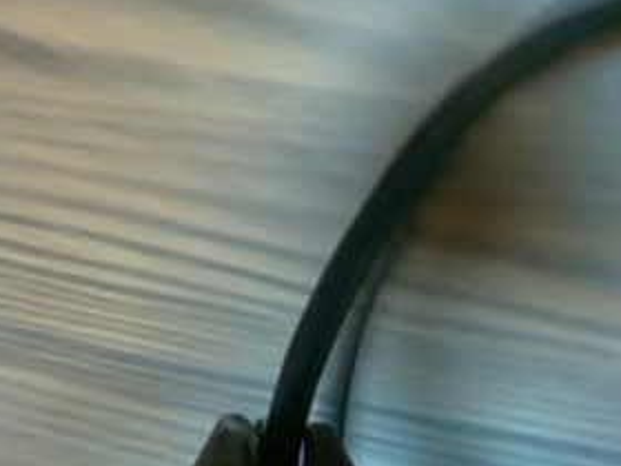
Depth check: is the surface at (x=131, y=338) in front of the surface at (x=557, y=127) from the camera's point of view? Reply YES or NO.
Answer:
NO
What's the camera depth reading for the surface at (x=182, y=87) in millimetres? Digits only.
Answer:
132
In this picture, how far from the camera is the surface at (x=245, y=316) in millimetres? Digits only.
Answer:
136
depth of the surface at (x=49, y=307)
In millimetres, please. Digits only.
Answer:
148
